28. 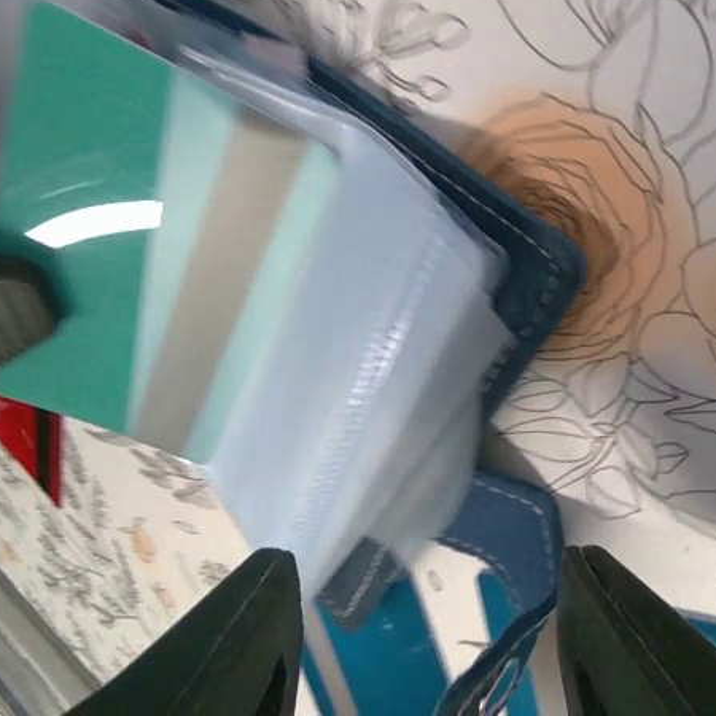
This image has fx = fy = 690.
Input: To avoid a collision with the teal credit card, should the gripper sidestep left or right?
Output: right
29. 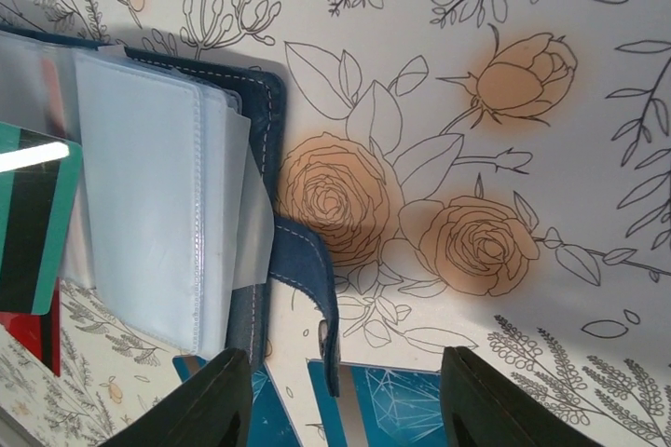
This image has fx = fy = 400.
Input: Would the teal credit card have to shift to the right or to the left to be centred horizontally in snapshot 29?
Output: right
